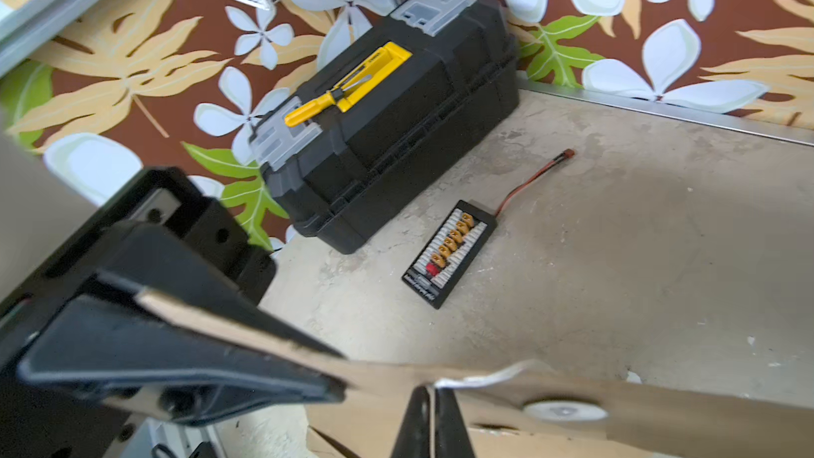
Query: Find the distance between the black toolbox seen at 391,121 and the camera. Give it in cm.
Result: 45.3 centimetres
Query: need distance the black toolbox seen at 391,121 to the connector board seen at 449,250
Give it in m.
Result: 0.182 metres
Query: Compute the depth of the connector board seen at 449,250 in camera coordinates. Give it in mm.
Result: 466 millimetres
